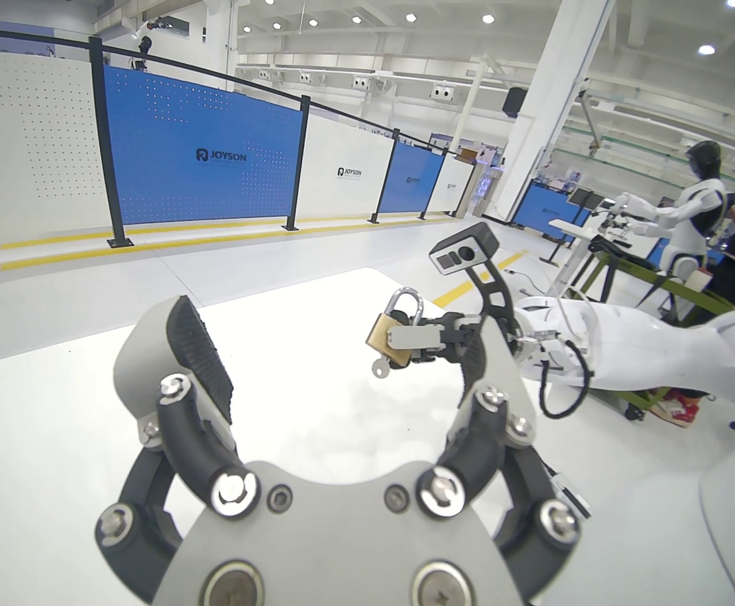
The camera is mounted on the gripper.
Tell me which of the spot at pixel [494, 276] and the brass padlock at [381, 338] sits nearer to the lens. the brass padlock at [381, 338]
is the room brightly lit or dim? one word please bright
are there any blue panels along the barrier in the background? yes, there are blue panels
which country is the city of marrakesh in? marrakesh is in morocco.
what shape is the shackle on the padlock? a curved u shape
